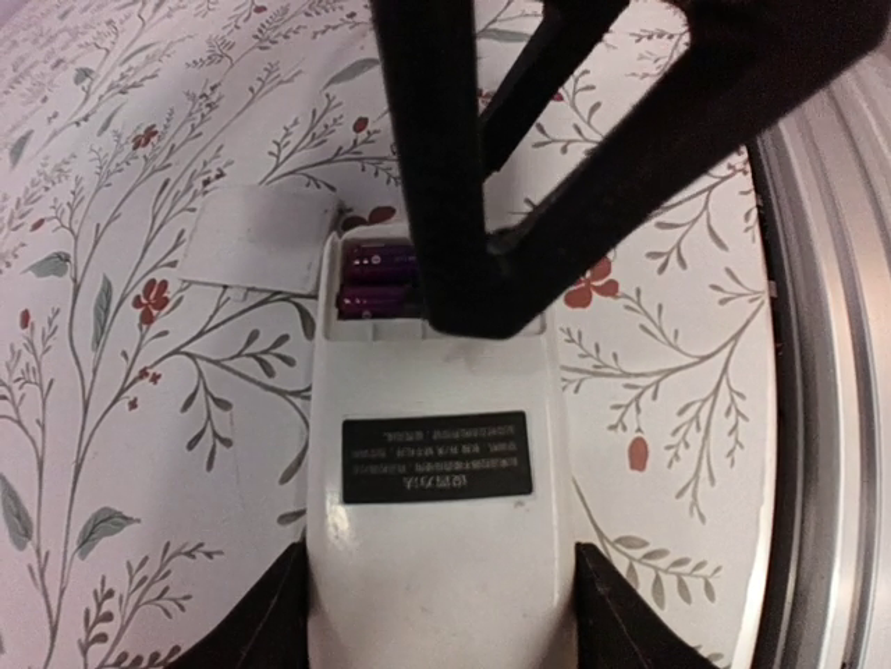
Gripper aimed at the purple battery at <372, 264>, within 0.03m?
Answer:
No
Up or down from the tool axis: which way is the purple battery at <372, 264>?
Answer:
Up
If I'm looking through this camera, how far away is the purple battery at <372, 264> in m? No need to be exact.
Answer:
0.11m
